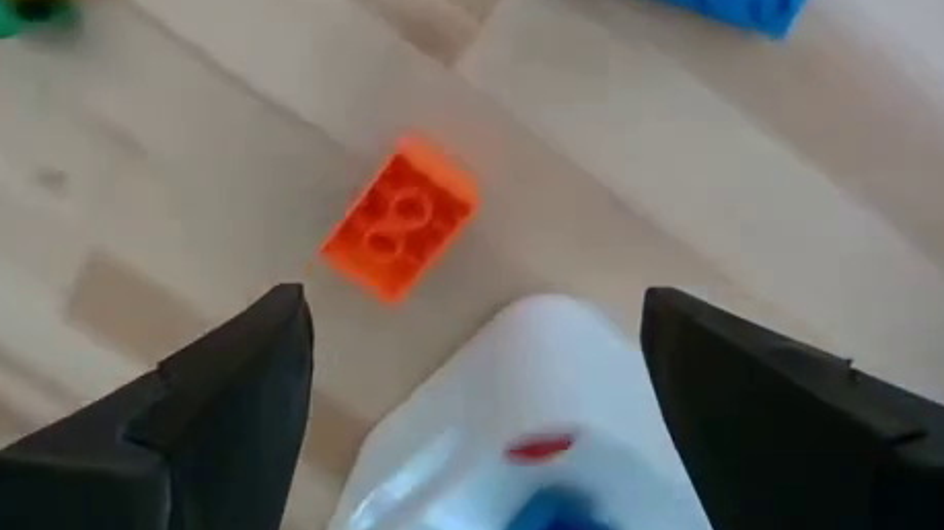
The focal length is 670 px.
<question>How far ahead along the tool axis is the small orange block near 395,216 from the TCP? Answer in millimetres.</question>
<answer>105 mm</answer>
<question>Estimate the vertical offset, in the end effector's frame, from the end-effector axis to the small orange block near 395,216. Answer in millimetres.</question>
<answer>Down: 25 mm</answer>
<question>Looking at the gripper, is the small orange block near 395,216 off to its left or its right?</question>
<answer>Left</answer>
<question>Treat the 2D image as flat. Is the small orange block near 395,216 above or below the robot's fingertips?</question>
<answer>Above</answer>
